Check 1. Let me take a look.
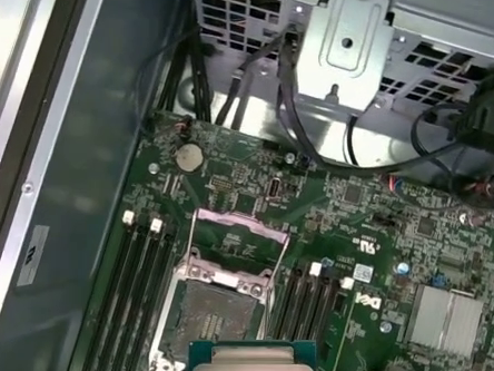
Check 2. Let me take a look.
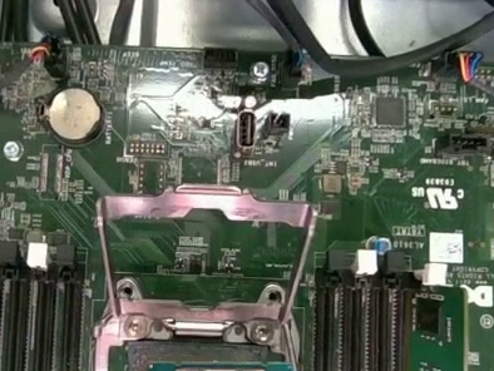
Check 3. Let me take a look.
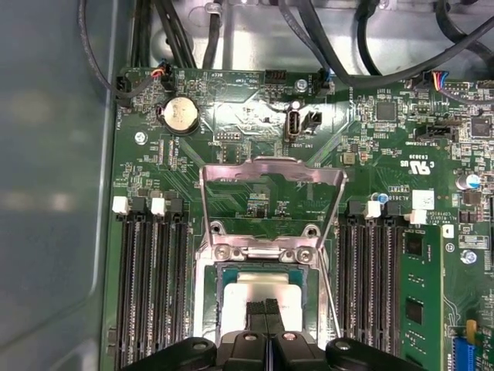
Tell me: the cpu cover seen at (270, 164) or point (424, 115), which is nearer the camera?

cpu cover seen at (270, 164)

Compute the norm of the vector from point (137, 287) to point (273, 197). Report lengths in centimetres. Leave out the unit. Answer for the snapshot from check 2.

6.2

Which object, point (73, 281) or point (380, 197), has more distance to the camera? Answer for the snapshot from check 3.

point (380, 197)

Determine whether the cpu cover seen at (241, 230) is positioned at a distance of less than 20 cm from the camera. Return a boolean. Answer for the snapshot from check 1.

False

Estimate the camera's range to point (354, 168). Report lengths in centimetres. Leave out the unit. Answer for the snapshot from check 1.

32.3

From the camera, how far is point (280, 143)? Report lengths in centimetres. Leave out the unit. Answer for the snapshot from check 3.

18.2

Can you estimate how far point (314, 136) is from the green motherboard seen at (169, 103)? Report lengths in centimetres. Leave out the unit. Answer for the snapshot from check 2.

5.8

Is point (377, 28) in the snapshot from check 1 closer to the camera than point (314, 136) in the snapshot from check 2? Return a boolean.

False

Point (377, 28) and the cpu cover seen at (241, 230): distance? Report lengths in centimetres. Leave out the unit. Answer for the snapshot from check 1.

15.7

